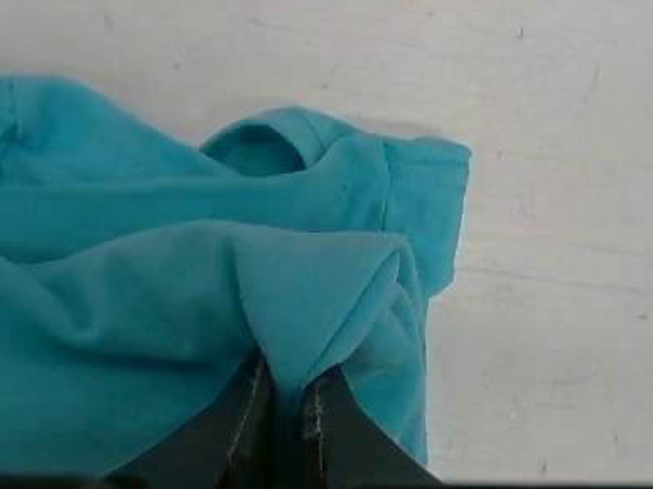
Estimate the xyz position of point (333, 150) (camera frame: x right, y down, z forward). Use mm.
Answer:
(2, -28, 204)

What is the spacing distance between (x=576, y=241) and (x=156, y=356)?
0.17 meters

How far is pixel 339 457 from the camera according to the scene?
85mm

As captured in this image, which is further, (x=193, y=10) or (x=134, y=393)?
(x=193, y=10)

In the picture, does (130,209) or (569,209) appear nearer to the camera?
(130,209)

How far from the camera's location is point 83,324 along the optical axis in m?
0.14

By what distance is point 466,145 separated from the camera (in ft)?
0.79

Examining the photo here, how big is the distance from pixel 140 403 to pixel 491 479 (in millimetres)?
149

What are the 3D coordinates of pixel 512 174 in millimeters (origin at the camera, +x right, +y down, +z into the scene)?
(67, -25, 242)

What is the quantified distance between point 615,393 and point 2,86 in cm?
23.6

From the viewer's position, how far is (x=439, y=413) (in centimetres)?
23.7

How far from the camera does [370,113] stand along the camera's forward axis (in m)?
0.23

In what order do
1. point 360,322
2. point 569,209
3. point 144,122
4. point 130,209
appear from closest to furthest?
point 360,322 < point 130,209 < point 144,122 < point 569,209

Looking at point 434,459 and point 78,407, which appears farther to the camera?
point 434,459

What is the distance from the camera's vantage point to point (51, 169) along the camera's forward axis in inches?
7.99

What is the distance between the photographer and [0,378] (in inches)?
5.75

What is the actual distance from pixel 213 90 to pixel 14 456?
13.4 cm

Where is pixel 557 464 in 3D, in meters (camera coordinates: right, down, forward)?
(0.087, 0.083, 0.244)

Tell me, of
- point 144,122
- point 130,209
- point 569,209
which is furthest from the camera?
point 569,209

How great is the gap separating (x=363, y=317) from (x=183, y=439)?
5.1 cm

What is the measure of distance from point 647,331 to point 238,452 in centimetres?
20.9

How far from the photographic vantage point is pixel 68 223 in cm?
19.5

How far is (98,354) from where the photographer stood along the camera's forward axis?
5.80 inches
